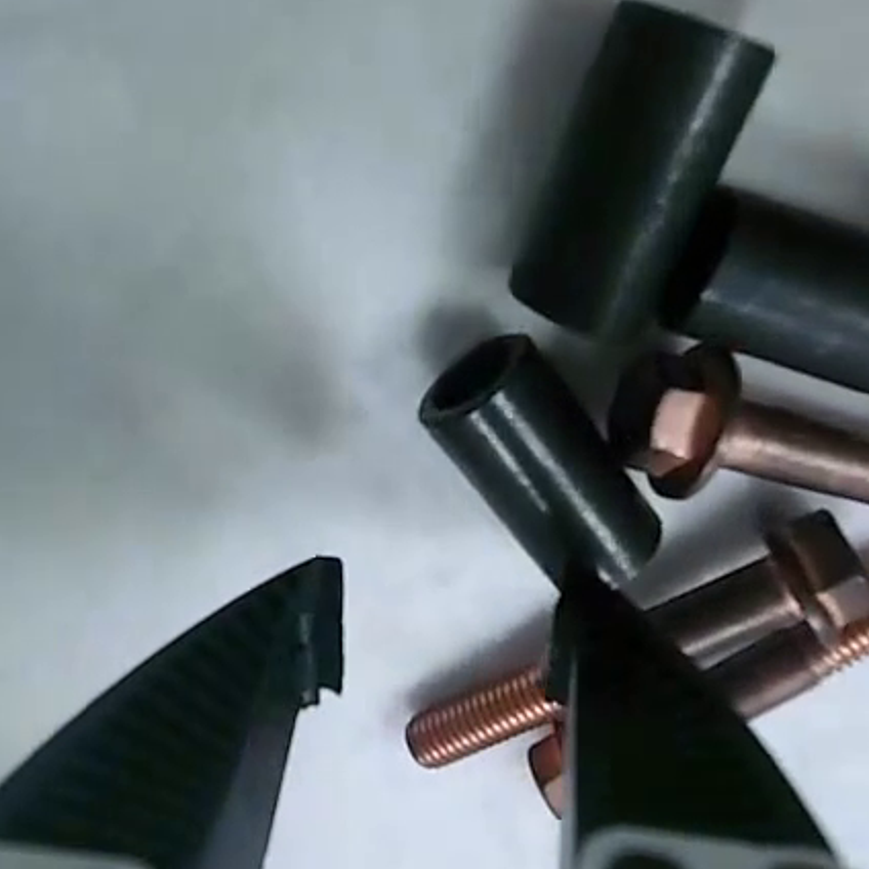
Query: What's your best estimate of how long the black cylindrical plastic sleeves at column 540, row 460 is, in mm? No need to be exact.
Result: I make the black cylindrical plastic sleeves at column 540, row 460 about 39 millimeters.
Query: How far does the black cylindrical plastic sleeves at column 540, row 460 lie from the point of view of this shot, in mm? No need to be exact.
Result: The depth is 120 millimeters.
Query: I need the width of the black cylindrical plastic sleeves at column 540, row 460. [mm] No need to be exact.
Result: I'd put it at 18 millimeters.
